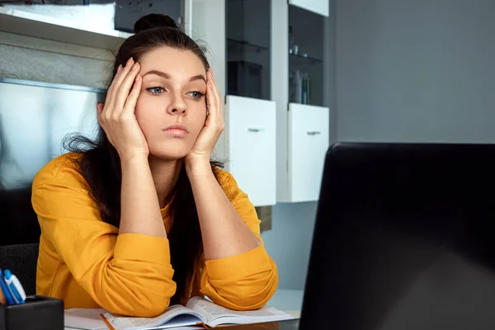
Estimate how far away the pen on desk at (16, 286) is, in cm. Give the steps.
Edges: (7, 269), (22, 303)
Actual span ≈ 3.8 cm
Apparent span = √((22 − 7)² + (303 − 269)²) = 37 px
Focal length ≈ 650 px
Distance from the camera = focal length × actual span / apparent span = 650 × 3.8 / 37 = 66.8 cm
